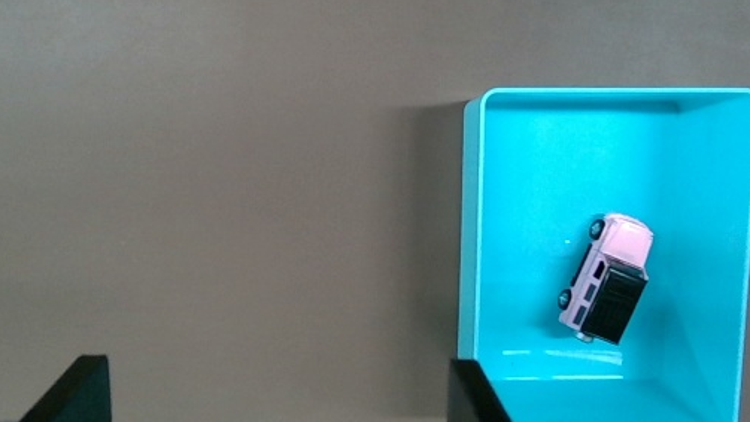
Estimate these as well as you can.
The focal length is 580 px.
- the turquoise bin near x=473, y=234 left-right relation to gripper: right
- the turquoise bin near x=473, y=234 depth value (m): 0.48
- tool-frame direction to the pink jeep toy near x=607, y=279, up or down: down
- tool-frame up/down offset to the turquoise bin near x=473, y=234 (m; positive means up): -0.04
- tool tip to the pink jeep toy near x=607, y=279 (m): 0.45
